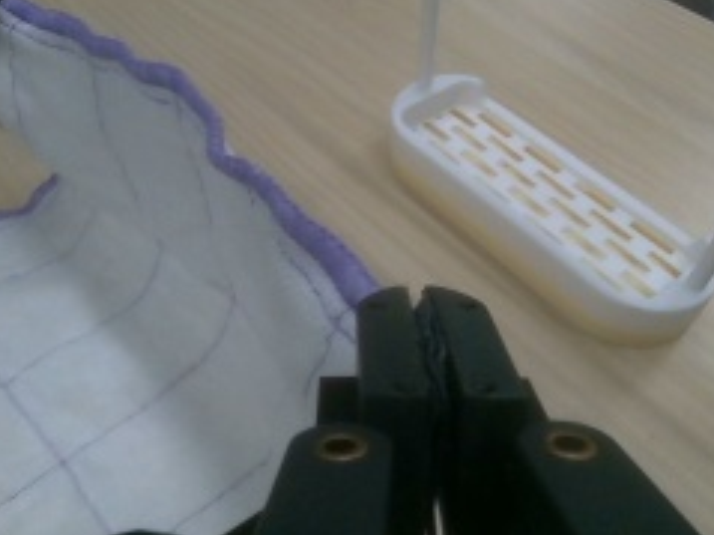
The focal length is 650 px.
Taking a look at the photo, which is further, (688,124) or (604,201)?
(688,124)

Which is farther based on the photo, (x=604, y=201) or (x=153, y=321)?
(x=604, y=201)

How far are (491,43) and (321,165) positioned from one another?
0.494 feet

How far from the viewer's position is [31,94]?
238 mm

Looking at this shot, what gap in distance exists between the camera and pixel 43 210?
0.29 metres

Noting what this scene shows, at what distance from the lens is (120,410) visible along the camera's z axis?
234 millimetres

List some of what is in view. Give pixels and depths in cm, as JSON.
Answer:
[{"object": "cloth", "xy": [25, 372], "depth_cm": 24.4}, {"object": "rack", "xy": [551, 207], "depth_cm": 29.1}]

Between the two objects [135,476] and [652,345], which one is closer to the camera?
[135,476]

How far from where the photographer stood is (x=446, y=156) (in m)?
0.29

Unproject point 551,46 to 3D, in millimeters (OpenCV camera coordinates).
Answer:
(117, -133, 396)

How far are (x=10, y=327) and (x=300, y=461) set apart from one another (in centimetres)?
23.2

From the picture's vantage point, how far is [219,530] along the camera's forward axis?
207 millimetres

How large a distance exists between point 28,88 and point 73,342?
0.10 m

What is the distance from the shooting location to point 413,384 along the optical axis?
80 millimetres

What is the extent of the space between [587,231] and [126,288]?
0.644 feet

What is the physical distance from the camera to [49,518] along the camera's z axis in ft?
0.69

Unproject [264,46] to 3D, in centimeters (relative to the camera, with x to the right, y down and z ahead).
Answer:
(-5.5, -13.0, 38.7)

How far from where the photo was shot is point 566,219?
0.940ft
